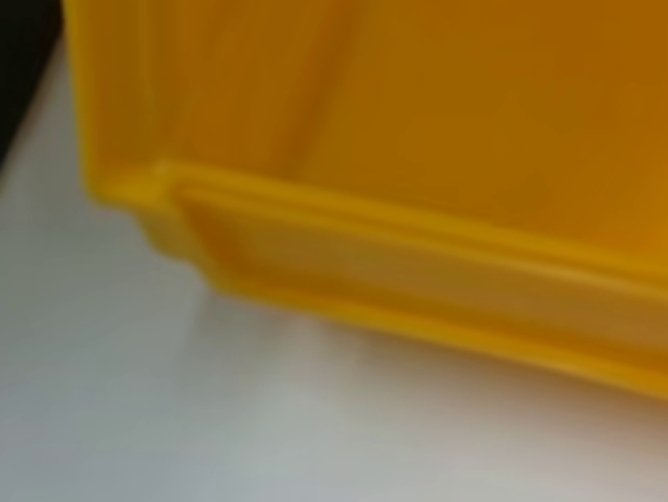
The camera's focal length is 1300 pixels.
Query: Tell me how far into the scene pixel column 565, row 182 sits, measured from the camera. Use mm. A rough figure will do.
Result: Around 263 mm.
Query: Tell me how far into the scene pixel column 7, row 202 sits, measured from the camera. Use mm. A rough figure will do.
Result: Around 281 mm.
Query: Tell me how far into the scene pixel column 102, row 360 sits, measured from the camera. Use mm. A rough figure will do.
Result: Around 261 mm.
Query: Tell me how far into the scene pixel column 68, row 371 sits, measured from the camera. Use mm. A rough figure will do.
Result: Around 261 mm.
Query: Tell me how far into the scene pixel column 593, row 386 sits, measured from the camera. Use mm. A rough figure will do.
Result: Around 245 mm.
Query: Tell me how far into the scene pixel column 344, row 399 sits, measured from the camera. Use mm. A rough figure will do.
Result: Around 250 mm.
